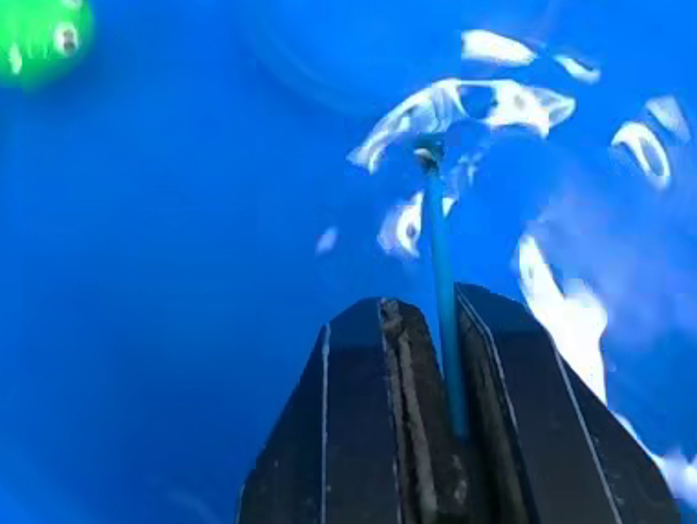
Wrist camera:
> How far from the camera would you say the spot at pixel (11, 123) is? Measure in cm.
approximately 13.9 centimeters
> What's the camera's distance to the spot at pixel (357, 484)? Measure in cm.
approximately 6.1 centimeters
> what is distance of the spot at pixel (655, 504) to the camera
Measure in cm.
approximately 5.9 centimeters
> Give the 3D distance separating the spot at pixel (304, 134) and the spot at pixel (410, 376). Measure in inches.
approximately 3.0 inches
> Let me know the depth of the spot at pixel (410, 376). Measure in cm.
approximately 7.3 centimeters
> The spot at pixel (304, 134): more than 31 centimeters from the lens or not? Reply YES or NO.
NO
